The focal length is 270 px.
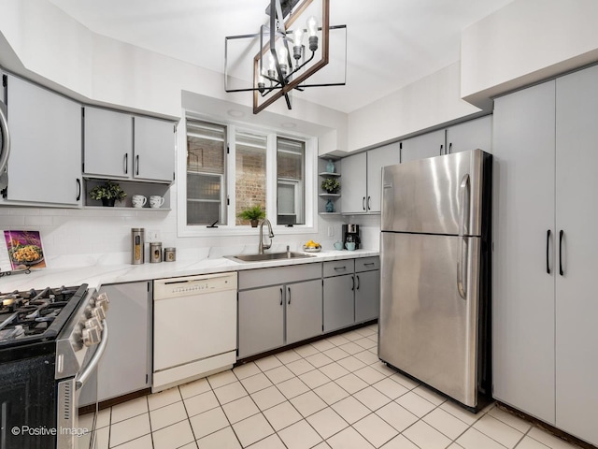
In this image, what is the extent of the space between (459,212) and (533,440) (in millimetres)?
1445

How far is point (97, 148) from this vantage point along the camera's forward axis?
2107mm

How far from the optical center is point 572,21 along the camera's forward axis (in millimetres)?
1562

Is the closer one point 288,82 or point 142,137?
point 288,82

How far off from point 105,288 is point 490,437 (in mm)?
2643

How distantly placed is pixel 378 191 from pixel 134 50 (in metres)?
2.78

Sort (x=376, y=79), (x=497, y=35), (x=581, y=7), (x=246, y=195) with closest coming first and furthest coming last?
(x=581, y=7), (x=497, y=35), (x=376, y=79), (x=246, y=195)

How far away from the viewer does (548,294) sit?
172 cm

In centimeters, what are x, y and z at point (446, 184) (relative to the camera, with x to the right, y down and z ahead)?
(106, -29, 198)

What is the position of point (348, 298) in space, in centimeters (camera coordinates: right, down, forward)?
(58, 87, 320)

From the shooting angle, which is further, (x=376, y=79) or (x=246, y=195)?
(x=246, y=195)

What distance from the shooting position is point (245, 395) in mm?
2090

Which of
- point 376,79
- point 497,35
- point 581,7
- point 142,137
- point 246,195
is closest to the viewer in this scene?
point 581,7

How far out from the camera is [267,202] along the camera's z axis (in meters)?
3.54

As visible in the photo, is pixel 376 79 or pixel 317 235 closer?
pixel 376 79

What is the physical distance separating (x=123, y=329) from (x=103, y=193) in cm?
111

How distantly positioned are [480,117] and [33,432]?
331 cm

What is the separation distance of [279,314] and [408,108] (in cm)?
250

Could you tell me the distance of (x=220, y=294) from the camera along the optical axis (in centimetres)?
233

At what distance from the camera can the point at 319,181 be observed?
388 cm

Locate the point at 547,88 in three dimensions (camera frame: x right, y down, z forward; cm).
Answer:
(158, -86, 174)

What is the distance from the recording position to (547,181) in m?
1.73

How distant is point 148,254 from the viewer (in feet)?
8.30
